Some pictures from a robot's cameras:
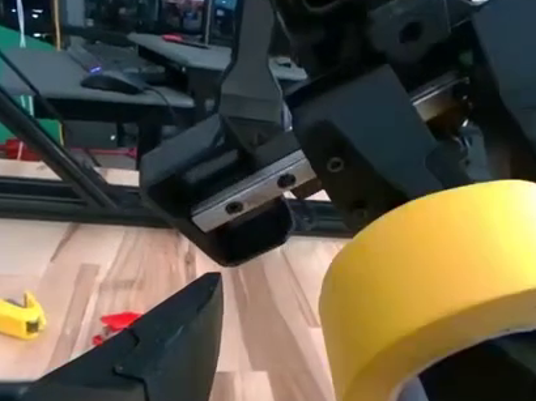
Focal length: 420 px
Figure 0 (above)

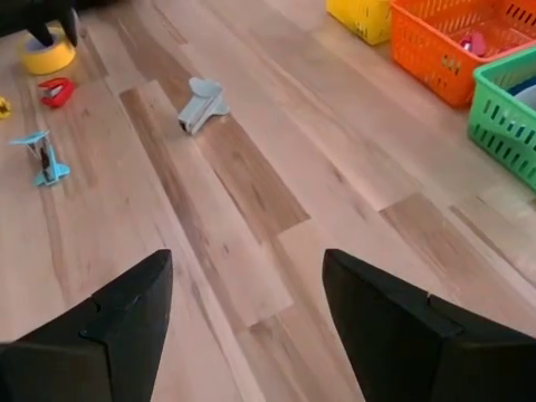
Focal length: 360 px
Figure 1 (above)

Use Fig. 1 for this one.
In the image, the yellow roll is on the left.
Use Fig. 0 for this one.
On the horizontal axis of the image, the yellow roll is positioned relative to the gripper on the right.
